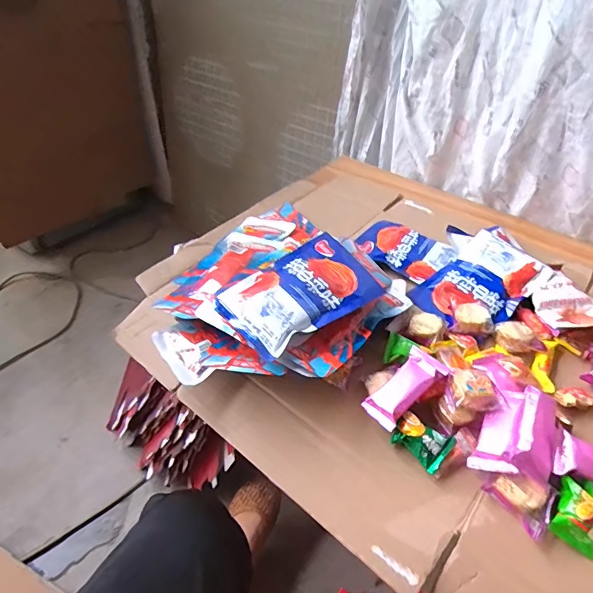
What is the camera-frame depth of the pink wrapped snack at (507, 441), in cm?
41.7
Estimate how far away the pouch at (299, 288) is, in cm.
50.9
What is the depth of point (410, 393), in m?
0.45
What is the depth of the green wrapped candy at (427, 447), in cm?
43.1
